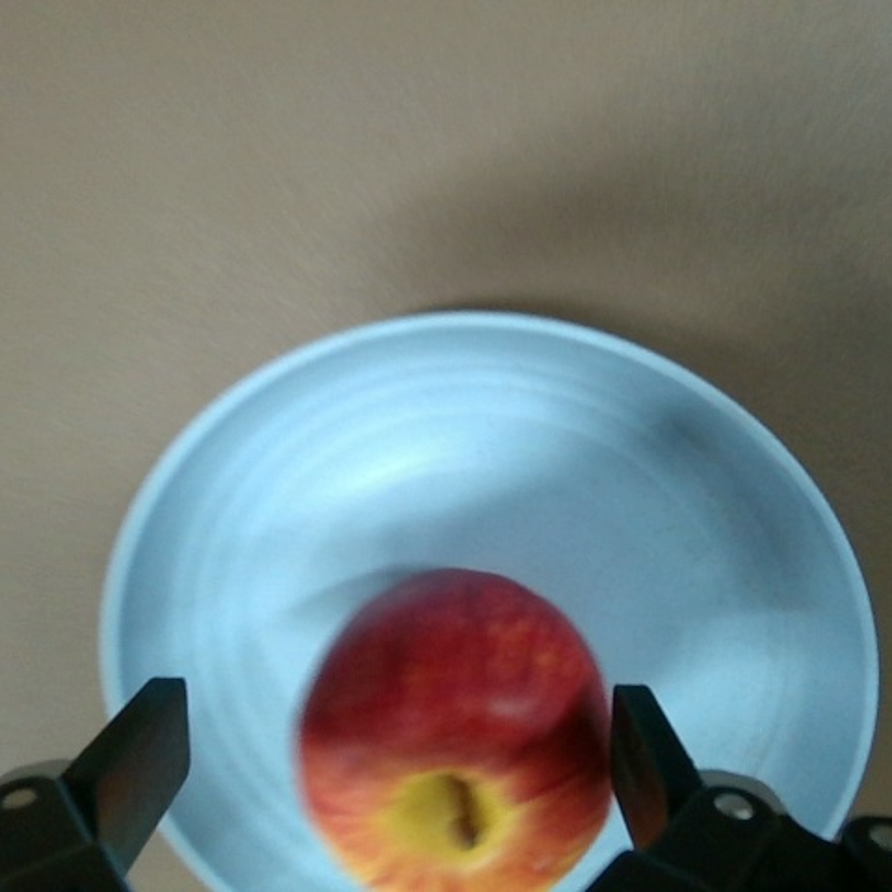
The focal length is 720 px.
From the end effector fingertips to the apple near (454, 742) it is 25 millimeters.
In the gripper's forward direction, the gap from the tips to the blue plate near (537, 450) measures 33 millimeters.
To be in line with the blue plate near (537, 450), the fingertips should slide 35 millimeters to the right.
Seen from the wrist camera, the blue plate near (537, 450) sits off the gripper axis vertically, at 60 millimeters up.
